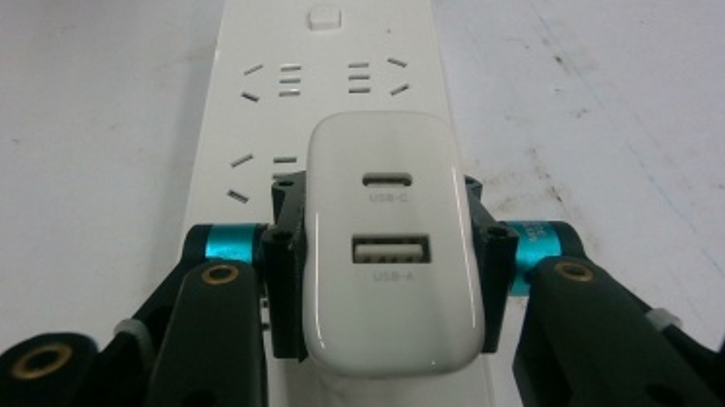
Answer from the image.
1. What would you say the width of the white USB charger is? Spell it out.
Thirty-four millimetres
2. Find the depth of the white USB charger. Spell it out.
Ninety millimetres
3. What is the true 3D distance from the white USB charger located at (390, 241) to the white power strip located at (316, 88)? Spell it out.
Eighty-five millimetres
